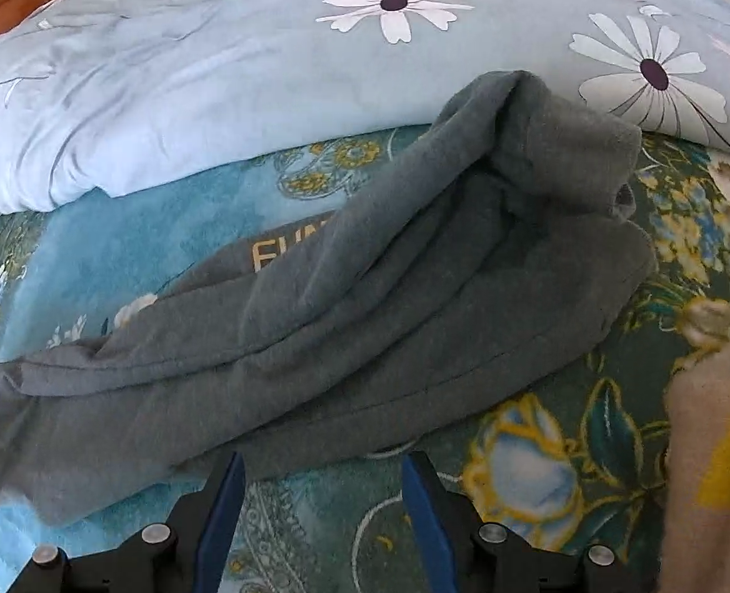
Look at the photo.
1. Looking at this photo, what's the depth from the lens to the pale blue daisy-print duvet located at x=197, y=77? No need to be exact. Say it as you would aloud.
Thirty-eight centimetres
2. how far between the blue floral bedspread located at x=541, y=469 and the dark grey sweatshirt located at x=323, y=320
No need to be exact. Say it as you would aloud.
Fifteen centimetres
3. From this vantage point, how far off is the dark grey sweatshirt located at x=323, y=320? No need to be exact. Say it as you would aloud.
Twenty-two centimetres
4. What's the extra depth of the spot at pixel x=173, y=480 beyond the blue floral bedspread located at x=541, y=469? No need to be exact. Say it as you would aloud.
Three centimetres
